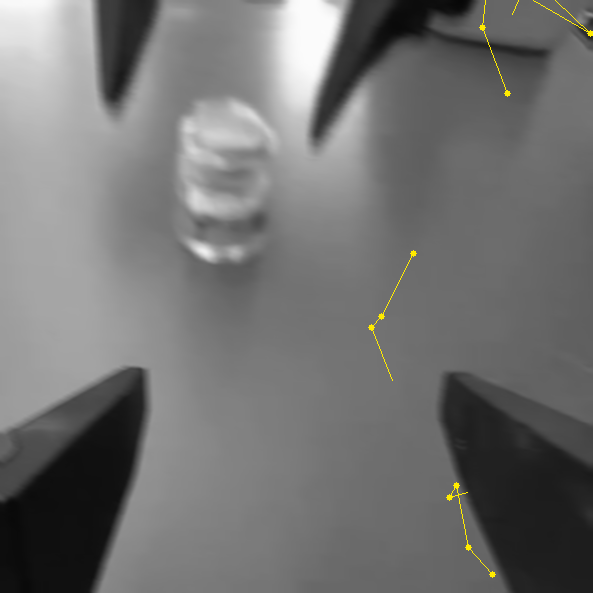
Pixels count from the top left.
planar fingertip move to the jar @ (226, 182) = 0.018 m left; 0.029 m up
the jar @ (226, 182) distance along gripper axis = 0.111 m
